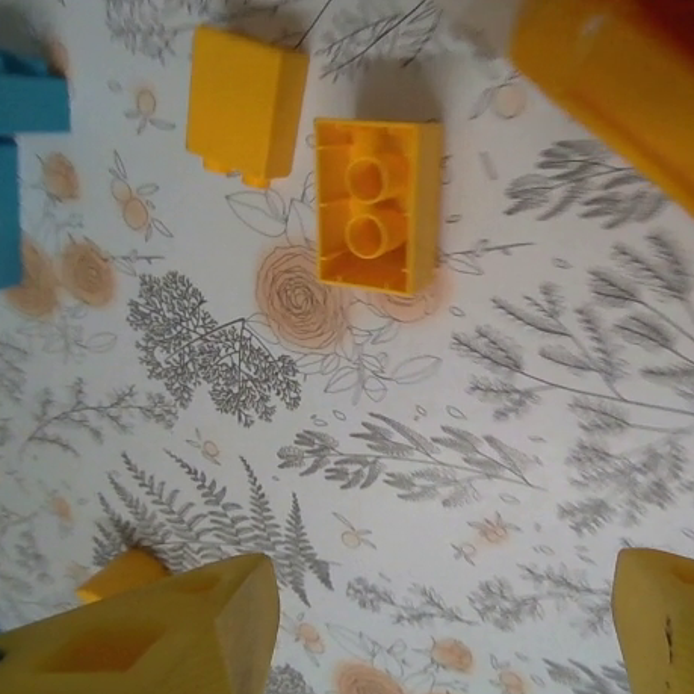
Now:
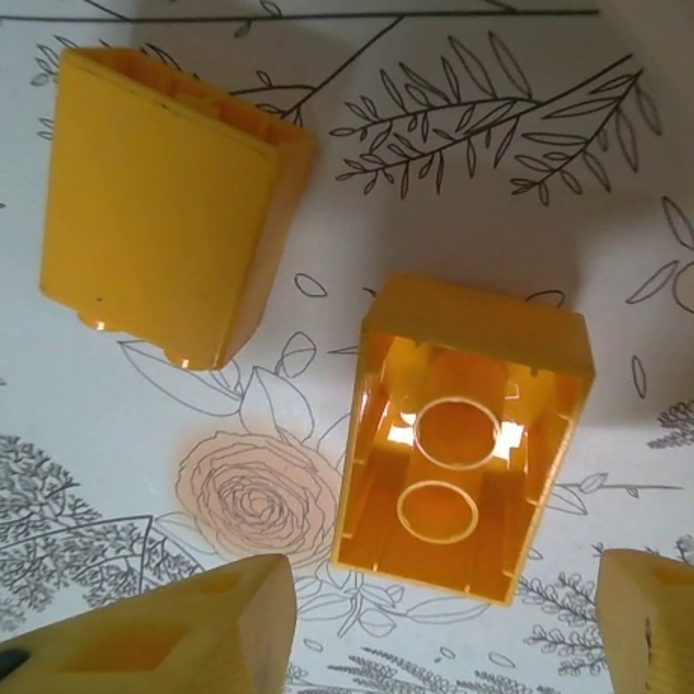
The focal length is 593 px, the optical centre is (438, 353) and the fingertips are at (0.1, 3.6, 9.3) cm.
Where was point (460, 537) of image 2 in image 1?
[379, 252]
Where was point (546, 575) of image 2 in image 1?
[468, 329]
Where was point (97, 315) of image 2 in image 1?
[211, 158]
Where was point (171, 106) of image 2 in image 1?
[235, 39]
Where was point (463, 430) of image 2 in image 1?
[370, 177]
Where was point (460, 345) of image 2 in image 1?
[358, 120]
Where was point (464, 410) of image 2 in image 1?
[369, 165]
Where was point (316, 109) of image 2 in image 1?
[307, 43]
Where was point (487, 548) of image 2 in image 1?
[394, 258]
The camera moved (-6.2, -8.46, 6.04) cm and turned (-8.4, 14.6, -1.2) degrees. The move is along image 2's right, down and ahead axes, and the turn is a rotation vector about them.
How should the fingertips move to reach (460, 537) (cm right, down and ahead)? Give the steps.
In image 1: (379, 252)
Lens distortion: small
Without the rotation = (379, 252) rotated by (8.4, -14.6, 1.2) degrees = (216, 147)
Disparity in y = 147 - 537 = -390 px
Pixels from centre = 147 - 353 = -206 px
Depth = (focal length · move down - pixels from centre · move ahead) / disparity = (593 · (-8.46) - (-206) · 6.04) / (-390) = (-5016.78 - (-1244.24)) / (-390) = -3772.54 / (-390) = 9.7 cm
Right of the camera = (x - centre x) · depth / focal length = (460 - 438) · 9.7 / 593 = 0.4 cm
Down from the camera = (y - centre y) · depth / focal length = (537 - 353) · 9.7 / 593 = 3.0 cm
From the fingertips = (right, down, depth) - fingertips = (0.4, 3.0, 9.7) - (0.1, 3.6, 9.3) = (0.3, -0.6, 0.4) cm
Between the fingers? maybe
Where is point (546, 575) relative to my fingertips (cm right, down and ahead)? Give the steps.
In image 1: (468, 329)
Lens distortion: small
Without the rotation = (468, 329) rotated by (8.4, -14.6, 1.2) degrees = (316, 238)
Disparity in y = 238 - 575 = -337 px
Pixels from centre = 238 - 353 = -115 px
Depth = (focal length · move down - pixels from centre · move ahead) / disparity = (593 · (-8.46) - (-115) · 6.04) / (-337) = (-5016.78 - (-694.6)) / (-337) = -4322.18 / (-337) = 12.8 cm
Right of the camera = (x - centre x) · depth / focal length = (546 - 438) · 12.8 / 593 = 2.3 cm
Down from the camera = (y - centre y) · depth / focal length = (575 - 353) · 12.8 / 593 = 4.8 cm
From the fingertips = (right, down, depth) - fingertips = (2.3, 4.8, 12.8) - (0.1, 3.6, 9.3) = (2.2, 1.2, 3.5) cm
Between the fingers? no
